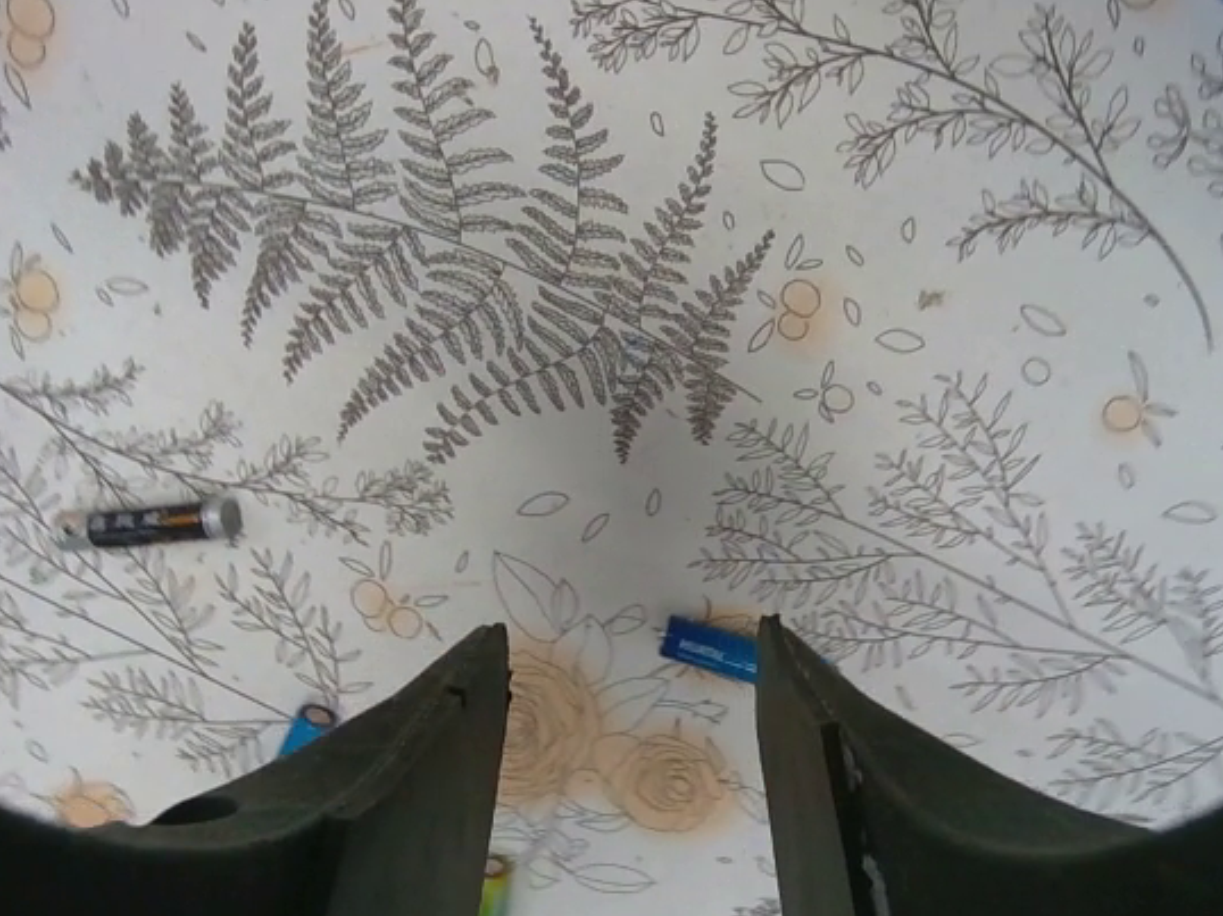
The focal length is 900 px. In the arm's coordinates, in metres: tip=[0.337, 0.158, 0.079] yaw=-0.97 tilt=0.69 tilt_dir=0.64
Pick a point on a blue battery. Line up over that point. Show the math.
Blue battery: at (712, 648)
Spot straight below the gripper: (643, 556)
Offset right in the image ≈ 0.017 m
Offset up in the image ≈ -0.021 m
Image right, in the arm's axes = (cos(yaw), sin(yaw)) = (cos(-0.97), sin(-0.97)) = (0.565, -0.825)
Image up, in the arm's axes = (-sin(yaw), cos(yaw)) = (0.825, 0.565)
Move = offset right · image right + offset up · image up = 0.017 · (0.565, -0.825) + (-0.021) · (0.825, 0.565) = (-0.008, -0.026) m
Target = tip + move = (0.337, 0.158) + (-0.008, -0.026) = (0.329, 0.132) m
Length of the move = √((-0.008)² + (-0.026)²) = 0.027 m
Lined up already (within 0.02 m)? 0.027 ≥ 0.02, so no
